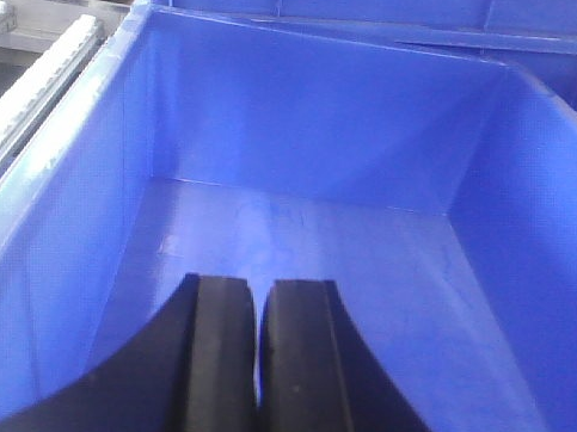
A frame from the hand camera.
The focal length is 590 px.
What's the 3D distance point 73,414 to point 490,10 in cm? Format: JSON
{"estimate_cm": 55.6}
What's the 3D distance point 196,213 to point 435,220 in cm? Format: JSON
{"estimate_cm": 24.2}
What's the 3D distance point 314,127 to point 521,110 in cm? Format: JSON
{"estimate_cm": 17.8}
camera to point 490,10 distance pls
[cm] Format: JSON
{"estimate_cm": 54.1}
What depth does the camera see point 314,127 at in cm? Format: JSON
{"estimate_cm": 56.1}
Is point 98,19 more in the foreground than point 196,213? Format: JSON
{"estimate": false}
